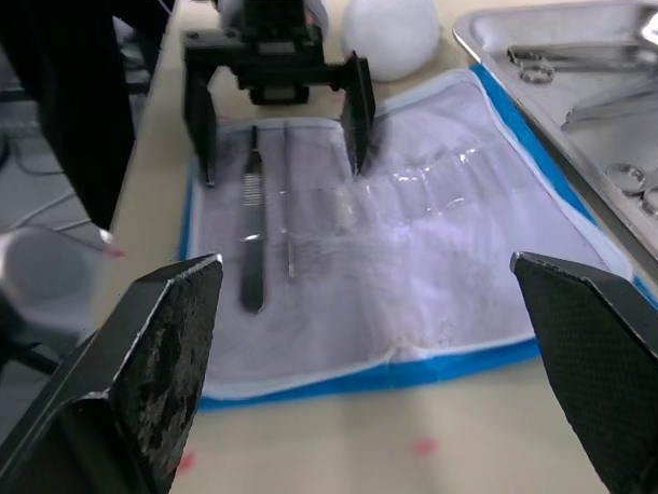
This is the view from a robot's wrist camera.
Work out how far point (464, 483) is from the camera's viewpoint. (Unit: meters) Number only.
0.140
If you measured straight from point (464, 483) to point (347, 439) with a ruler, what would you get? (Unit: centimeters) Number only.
4.1
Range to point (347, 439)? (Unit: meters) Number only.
0.147
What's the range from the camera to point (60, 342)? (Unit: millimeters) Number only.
344
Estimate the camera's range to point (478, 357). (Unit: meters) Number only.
0.154
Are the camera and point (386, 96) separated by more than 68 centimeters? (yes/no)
no
